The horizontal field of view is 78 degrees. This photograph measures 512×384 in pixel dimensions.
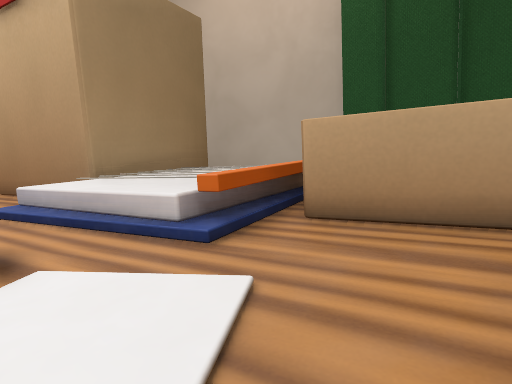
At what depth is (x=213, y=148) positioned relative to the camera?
7.204 ft

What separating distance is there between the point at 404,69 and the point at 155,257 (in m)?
1.547

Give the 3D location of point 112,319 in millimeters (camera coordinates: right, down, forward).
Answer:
(-78, 69, 171)

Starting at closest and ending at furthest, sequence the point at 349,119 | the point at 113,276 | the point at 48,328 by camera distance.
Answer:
the point at 48,328, the point at 113,276, the point at 349,119

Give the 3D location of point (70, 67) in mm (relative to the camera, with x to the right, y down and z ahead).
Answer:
(-429, -288, 731)

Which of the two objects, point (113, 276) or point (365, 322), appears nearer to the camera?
point (365, 322)

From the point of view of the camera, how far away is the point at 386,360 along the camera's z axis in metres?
0.136

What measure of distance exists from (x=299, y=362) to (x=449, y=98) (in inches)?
62.70

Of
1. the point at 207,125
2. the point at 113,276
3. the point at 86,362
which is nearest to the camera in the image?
the point at 86,362

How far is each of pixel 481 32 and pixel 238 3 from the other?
132.7 cm

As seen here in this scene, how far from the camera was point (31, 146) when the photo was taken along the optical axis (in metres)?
0.861

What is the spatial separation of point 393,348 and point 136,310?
0.445ft

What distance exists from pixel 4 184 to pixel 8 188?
24 mm

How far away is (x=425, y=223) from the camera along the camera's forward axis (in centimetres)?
35.3

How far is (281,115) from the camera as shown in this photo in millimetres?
1920

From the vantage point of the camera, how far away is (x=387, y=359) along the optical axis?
0.448ft

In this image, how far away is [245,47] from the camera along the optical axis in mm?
1974

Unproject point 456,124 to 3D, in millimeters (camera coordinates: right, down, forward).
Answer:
(207, -70, 326)

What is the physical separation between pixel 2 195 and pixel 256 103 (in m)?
1.402

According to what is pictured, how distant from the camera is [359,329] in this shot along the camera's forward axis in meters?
0.160

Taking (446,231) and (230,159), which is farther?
(230,159)

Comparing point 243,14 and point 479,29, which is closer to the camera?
point 479,29

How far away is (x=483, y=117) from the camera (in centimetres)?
31.5
